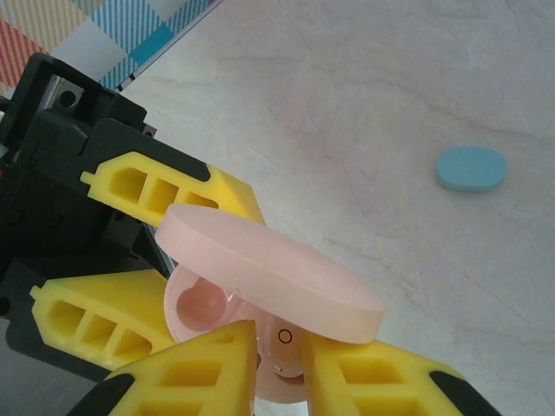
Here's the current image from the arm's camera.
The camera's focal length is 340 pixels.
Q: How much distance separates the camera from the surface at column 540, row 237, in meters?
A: Around 0.307 meters.
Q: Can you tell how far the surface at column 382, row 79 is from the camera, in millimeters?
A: The depth is 407 millimeters.
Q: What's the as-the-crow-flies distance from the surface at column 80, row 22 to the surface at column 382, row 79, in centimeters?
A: Straight line: 47.8 centimeters.
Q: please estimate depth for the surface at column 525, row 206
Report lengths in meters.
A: About 0.318 meters.
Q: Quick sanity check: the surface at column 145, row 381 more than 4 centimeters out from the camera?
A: yes
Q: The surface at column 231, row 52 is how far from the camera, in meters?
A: The surface at column 231, row 52 sits about 0.508 meters away.
